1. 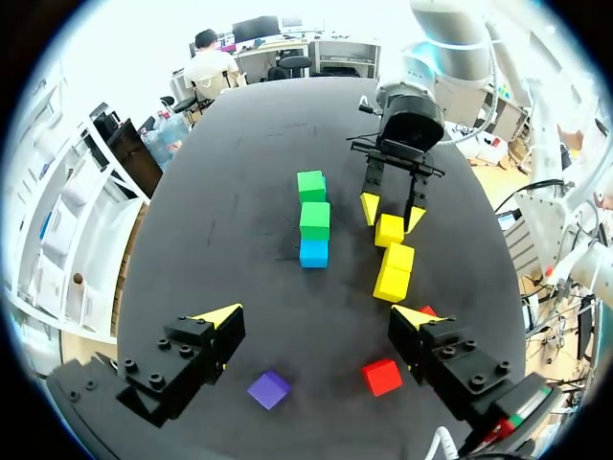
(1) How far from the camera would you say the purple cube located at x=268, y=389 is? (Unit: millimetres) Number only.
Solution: 149
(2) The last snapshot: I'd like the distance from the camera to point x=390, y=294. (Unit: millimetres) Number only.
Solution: 195
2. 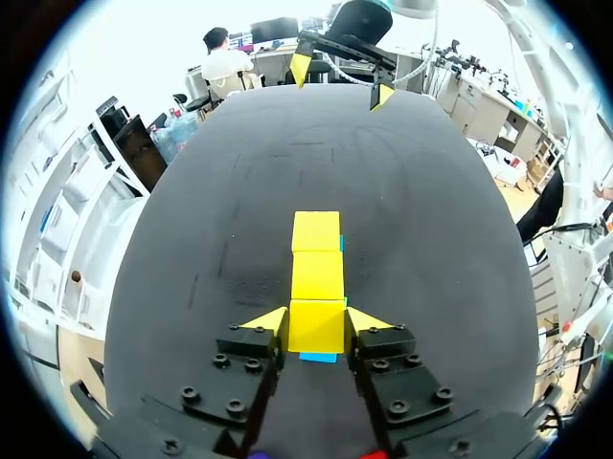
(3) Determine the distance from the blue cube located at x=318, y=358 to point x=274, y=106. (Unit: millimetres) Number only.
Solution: 523
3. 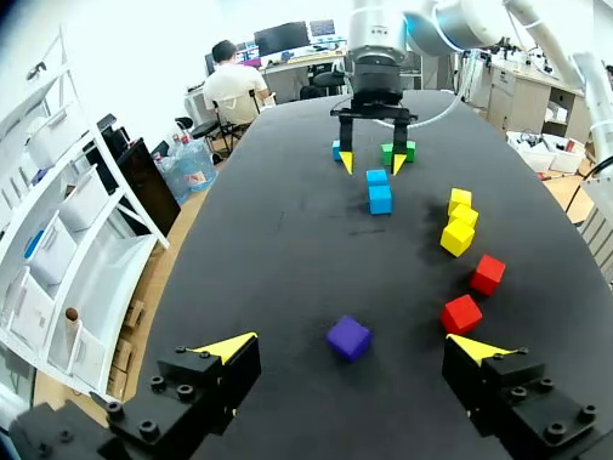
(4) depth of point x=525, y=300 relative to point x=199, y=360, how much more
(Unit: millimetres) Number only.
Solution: 136
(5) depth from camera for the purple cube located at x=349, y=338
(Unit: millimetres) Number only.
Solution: 218
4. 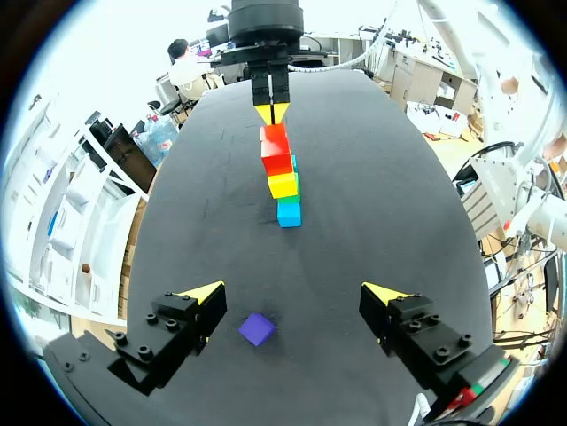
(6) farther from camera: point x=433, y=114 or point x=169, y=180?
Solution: point x=433, y=114
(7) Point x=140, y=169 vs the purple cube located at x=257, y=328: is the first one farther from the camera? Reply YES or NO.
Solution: YES.
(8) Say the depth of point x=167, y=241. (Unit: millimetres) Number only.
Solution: 288
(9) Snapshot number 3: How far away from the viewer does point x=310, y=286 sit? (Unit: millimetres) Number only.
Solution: 304
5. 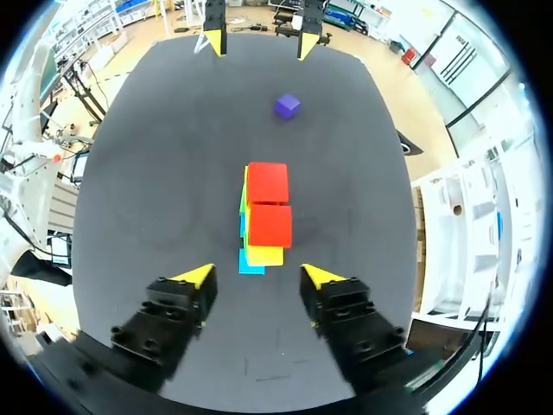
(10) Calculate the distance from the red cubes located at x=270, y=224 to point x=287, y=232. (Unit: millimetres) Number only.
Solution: 13
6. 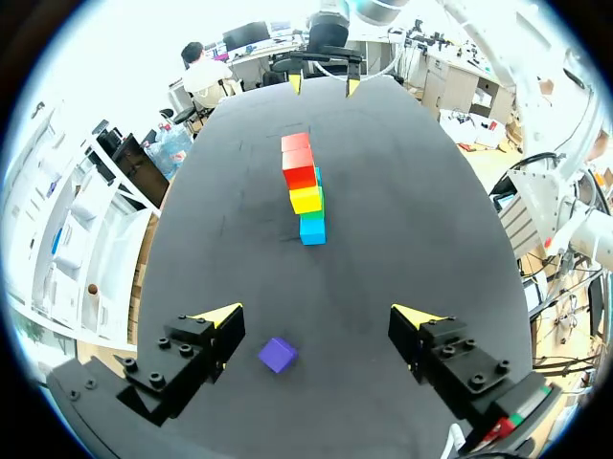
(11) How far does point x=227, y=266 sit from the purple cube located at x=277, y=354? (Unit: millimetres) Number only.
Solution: 151
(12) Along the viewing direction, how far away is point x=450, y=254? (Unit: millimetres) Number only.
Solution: 245
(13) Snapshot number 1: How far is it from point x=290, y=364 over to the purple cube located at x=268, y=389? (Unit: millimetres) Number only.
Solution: 42
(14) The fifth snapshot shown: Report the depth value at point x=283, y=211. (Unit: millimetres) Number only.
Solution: 132
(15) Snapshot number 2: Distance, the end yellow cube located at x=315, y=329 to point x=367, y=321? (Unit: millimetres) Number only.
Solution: 29
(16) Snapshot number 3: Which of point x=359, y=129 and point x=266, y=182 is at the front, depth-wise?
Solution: point x=266, y=182
